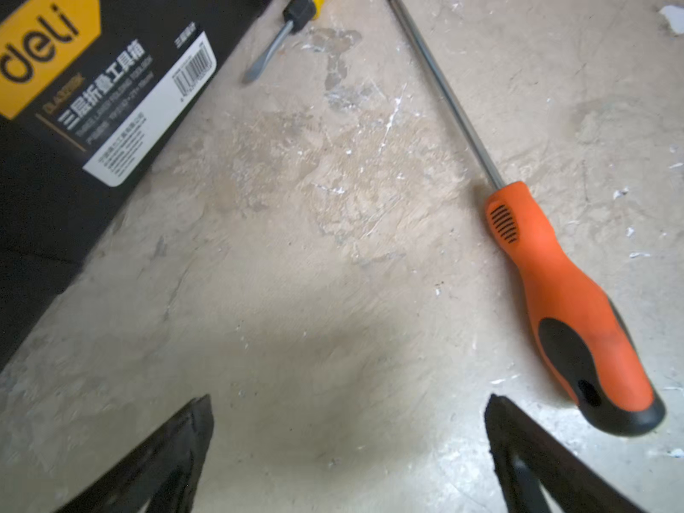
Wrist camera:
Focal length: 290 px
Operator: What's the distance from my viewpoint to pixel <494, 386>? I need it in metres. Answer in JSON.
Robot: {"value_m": 0.139}
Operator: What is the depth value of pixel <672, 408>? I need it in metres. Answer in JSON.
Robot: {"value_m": 0.134}
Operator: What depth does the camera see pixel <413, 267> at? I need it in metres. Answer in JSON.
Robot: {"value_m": 0.150}
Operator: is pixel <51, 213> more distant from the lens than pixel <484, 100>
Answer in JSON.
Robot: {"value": false}
